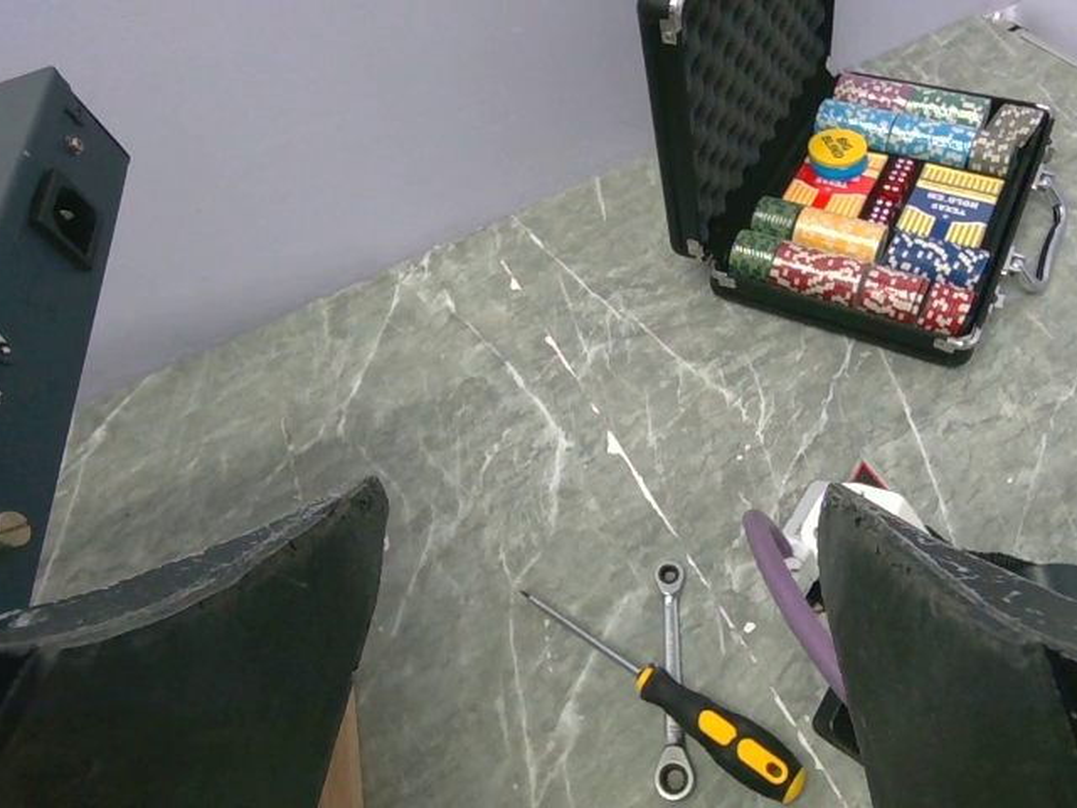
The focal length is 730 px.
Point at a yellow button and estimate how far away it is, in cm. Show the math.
Location: (838, 150)
Edges: (808, 148), (867, 148)
Apparent size = 867 − 808 = 59 px
True size ≈ 5.1 cm
Depth = focal length × true size / apparent size = 730 × 5.1 / 59 = 63.1 cm
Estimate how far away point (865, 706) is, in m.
0.117
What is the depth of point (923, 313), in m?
0.523
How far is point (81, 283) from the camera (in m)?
0.256
